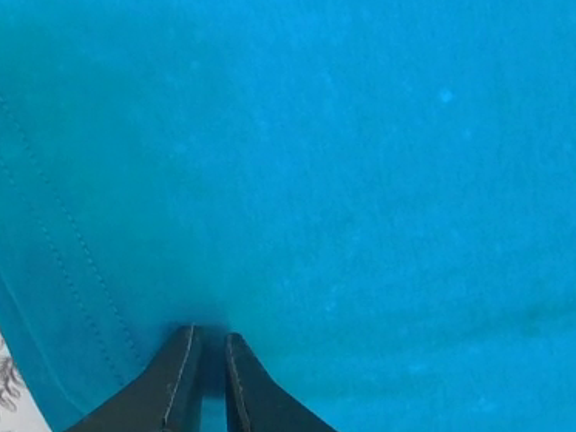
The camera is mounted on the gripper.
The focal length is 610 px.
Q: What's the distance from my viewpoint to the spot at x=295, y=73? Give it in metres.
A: 0.141 m
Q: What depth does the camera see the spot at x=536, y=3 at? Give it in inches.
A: 5.8 in
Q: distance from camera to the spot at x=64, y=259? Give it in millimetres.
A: 139 mm
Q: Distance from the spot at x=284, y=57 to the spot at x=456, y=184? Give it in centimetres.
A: 5.1 cm
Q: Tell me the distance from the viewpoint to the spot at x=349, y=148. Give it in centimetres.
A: 14.6 cm
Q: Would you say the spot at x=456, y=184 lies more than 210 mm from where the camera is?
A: no
